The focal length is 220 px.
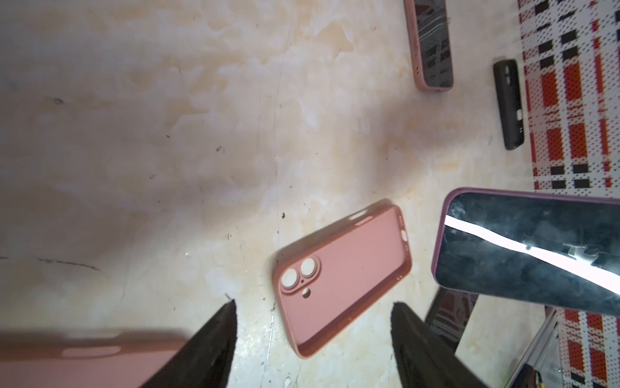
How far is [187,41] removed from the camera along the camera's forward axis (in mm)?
141

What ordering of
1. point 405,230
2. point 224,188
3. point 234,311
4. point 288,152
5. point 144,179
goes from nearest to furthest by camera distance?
point 234,311 → point 144,179 → point 224,188 → point 288,152 → point 405,230

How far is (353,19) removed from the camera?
21.5 centimetres

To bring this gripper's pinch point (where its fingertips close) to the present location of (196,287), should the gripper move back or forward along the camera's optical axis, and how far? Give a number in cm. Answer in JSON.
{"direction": "forward", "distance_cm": 4.6}

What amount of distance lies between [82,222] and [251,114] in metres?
0.112

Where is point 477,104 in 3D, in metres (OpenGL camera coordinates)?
(0.259, 0.130, -0.348)

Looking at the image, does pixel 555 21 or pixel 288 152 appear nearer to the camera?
pixel 288 152

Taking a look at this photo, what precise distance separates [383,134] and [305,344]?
0.198 m

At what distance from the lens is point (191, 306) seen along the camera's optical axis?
5.42 inches

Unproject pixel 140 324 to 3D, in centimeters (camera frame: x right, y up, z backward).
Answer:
(-10.0, -7.1, -12.5)

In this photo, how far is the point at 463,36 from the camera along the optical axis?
330mm

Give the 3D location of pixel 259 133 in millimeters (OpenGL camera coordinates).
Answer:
(-41, 40, -164)

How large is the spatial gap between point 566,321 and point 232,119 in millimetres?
843

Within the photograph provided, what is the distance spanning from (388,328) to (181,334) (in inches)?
7.63

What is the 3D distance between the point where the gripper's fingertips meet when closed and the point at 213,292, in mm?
84

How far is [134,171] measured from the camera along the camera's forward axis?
0.125m

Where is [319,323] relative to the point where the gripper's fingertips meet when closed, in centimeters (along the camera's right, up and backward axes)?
(0.5, -5.4, -9.2)

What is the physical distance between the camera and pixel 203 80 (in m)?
0.145

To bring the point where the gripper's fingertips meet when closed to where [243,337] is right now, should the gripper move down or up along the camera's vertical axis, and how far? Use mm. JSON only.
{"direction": "down", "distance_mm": 45}

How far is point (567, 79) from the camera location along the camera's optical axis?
0.458 m

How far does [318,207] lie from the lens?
0.620ft

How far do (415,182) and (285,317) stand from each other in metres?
0.197

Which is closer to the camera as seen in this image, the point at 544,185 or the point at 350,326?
the point at 350,326

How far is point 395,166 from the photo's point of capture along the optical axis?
242 millimetres

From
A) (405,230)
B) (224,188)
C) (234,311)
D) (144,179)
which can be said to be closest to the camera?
(234,311)

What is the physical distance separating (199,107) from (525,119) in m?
0.616

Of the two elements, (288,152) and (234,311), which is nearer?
(234,311)
